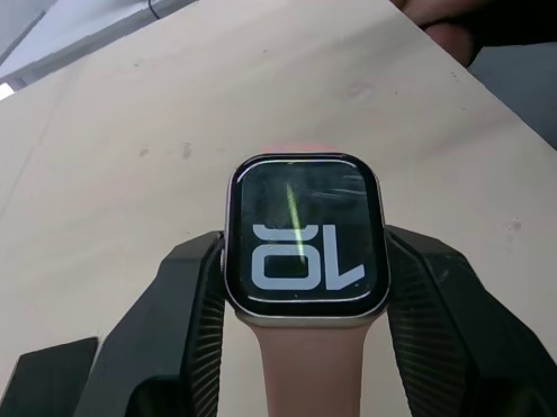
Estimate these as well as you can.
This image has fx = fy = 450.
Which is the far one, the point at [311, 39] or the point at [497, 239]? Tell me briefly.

The point at [311, 39], by depth.

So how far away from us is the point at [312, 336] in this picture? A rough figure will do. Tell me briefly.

It's roughly 3 in from the lens.

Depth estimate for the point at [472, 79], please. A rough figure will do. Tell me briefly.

11 in or so.

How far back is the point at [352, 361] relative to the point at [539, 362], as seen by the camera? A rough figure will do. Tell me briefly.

1 in, approximately.

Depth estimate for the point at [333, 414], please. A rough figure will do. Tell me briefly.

Approximately 4 in.

